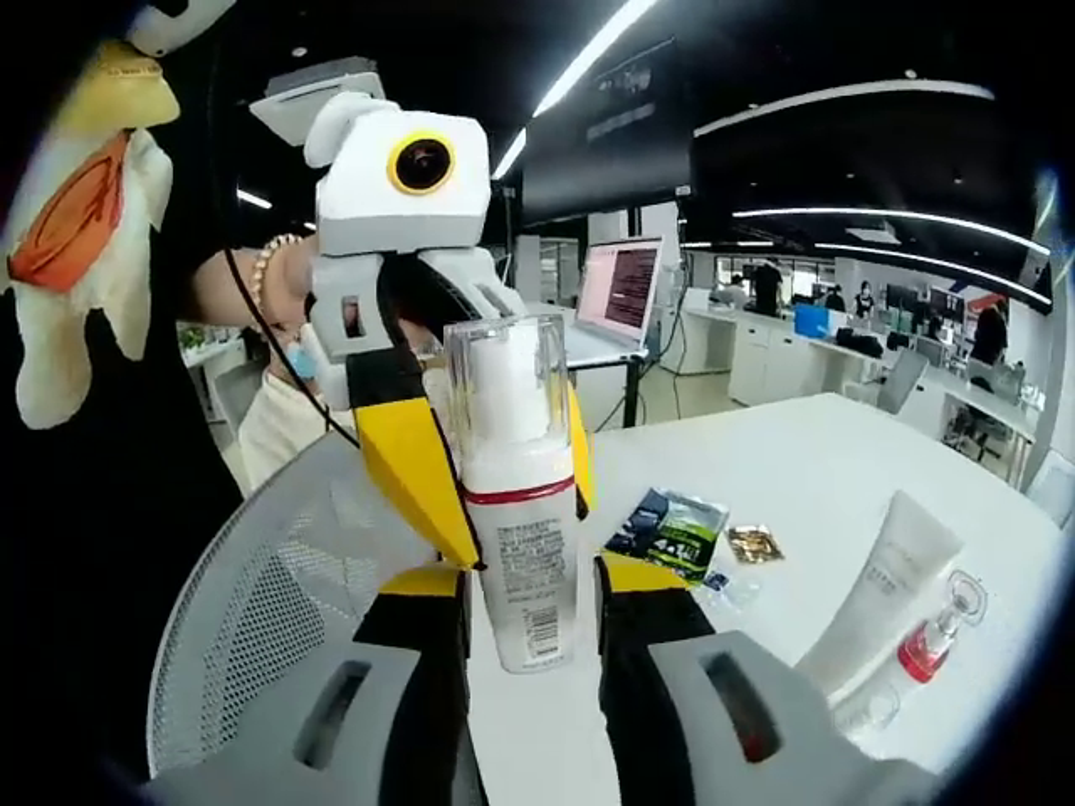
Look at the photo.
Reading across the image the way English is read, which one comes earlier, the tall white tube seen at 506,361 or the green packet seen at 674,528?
The tall white tube.
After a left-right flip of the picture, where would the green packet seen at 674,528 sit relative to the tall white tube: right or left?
Left.
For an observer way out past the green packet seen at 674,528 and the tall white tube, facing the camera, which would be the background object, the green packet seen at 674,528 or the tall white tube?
The tall white tube.
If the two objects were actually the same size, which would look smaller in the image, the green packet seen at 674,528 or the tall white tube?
The green packet.
